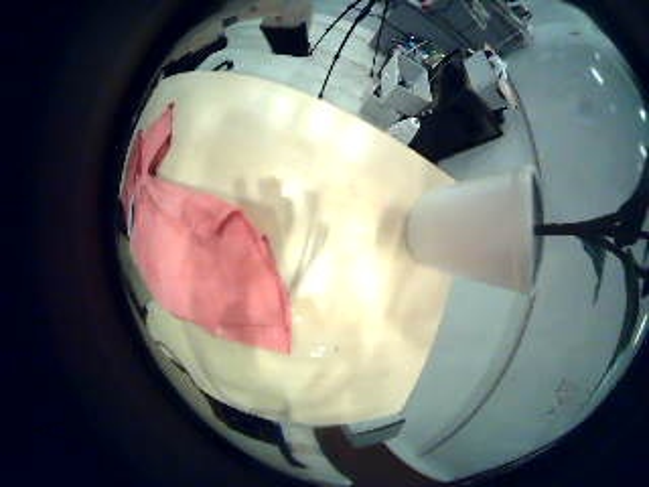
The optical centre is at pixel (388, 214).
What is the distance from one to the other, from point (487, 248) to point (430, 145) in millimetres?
1138

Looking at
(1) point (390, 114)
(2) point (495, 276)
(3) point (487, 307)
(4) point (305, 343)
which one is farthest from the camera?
(1) point (390, 114)

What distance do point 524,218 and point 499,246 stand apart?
4.1 cm

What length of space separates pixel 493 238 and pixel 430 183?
0.695ft

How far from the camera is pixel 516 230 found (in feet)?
0.419

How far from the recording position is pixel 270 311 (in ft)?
0.513

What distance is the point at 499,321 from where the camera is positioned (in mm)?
505

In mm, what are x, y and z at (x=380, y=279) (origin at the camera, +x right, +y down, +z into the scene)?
(-16, 115, 258)

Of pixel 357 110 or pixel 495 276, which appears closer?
pixel 495 276

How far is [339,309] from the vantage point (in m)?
0.217

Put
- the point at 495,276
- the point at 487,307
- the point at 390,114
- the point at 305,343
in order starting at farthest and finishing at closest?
1. the point at 390,114
2. the point at 487,307
3. the point at 305,343
4. the point at 495,276

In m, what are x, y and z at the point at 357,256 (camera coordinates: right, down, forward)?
(-0.051, 0.069, 0.241)

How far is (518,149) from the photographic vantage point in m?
0.669

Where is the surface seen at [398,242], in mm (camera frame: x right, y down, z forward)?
(17, 52, 281)

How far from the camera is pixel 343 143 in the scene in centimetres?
23.8

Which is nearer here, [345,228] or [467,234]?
[467,234]

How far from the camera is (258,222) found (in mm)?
169

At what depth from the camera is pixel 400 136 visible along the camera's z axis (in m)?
0.888

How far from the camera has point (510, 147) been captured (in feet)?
2.356

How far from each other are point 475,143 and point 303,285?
1198 millimetres

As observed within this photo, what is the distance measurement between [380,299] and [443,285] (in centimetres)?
17.3

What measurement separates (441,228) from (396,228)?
9.1 cm

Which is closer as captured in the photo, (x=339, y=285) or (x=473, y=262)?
(x=473, y=262)
